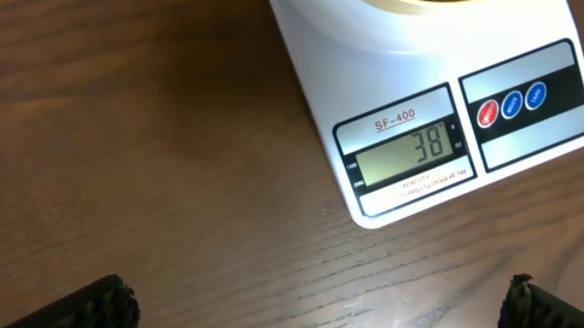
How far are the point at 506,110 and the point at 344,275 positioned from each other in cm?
13.1

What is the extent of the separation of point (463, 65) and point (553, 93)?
5.4 cm

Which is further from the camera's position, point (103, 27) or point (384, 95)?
point (103, 27)

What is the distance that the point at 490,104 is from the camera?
0.20 m

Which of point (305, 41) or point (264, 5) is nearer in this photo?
point (305, 41)

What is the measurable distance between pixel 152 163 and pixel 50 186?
0.06 metres

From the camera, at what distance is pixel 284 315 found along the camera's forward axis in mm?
231

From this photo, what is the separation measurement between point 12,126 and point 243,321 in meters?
0.17

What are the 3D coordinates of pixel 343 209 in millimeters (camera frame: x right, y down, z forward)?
(30, 27, 229)

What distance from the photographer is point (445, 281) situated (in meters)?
0.23

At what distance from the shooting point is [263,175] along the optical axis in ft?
0.75

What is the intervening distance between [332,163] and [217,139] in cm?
6.9

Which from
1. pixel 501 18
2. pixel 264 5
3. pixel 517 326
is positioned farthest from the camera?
pixel 264 5

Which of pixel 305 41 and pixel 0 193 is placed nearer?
pixel 305 41

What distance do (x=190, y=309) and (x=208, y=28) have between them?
16.3cm

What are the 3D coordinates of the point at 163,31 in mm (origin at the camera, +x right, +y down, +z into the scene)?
(-73, -75, 230)

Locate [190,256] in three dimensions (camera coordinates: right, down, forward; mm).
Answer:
(-58, 53, 231)

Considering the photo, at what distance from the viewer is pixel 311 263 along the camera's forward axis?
230mm

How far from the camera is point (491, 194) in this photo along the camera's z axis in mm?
226

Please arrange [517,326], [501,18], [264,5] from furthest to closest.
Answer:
1. [264,5]
2. [501,18]
3. [517,326]

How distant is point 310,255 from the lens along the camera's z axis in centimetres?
23.0

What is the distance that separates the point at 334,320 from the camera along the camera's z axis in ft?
0.75

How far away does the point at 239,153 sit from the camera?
23.0cm
